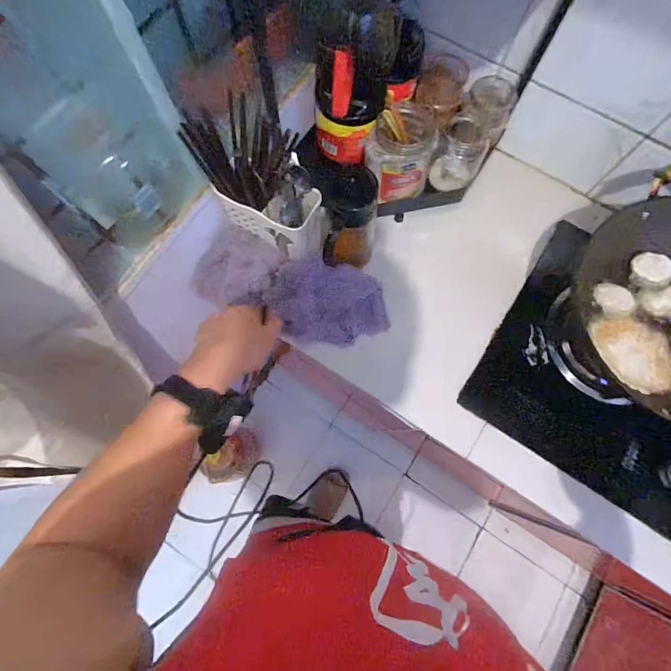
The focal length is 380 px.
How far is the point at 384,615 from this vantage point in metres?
0.221

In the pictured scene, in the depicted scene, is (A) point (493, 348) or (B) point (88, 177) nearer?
(B) point (88, 177)

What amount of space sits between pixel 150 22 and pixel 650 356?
73.9 centimetres

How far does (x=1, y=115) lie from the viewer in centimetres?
29.3

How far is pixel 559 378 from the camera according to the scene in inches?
24.60

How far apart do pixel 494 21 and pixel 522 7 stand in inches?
1.54

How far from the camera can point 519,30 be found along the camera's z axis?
22.19 inches

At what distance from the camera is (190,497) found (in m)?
0.922

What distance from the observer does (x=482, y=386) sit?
0.640 m

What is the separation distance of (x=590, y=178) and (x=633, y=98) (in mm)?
147

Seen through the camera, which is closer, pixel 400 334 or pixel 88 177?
pixel 88 177

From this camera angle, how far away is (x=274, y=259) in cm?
59.8

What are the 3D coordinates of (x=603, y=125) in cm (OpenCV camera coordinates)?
(46.6, -36.6, 65.8)

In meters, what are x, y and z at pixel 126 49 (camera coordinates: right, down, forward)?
(-0.193, -0.264, 0.349)

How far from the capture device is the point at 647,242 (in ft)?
1.913

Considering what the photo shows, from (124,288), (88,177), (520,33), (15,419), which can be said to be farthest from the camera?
(520,33)

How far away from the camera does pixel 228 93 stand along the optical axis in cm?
46.8

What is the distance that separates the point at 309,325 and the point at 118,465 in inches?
14.45

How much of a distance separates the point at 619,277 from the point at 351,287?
1.372 feet

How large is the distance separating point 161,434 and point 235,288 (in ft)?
1.052

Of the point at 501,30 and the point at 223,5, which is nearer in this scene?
the point at 223,5

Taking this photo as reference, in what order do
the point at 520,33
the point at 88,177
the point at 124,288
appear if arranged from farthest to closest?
the point at 520,33 → the point at 124,288 → the point at 88,177

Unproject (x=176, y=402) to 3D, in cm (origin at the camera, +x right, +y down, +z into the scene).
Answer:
(-15.1, 6.4, 35.9)
